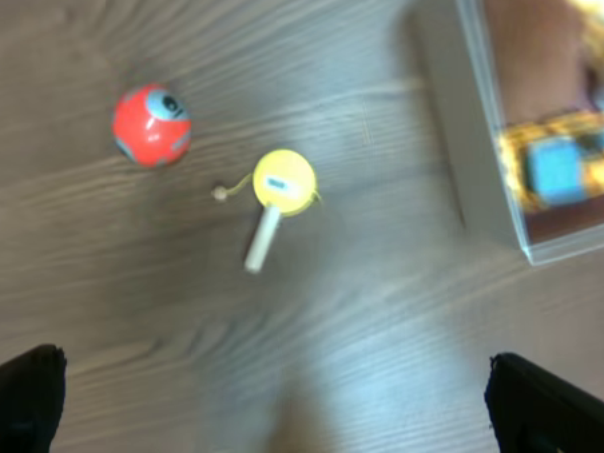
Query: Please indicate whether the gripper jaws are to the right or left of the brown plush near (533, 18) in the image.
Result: Left
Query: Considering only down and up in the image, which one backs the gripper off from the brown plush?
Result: Down
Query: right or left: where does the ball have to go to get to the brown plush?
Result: Right
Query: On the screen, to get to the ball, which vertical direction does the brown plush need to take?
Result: Down
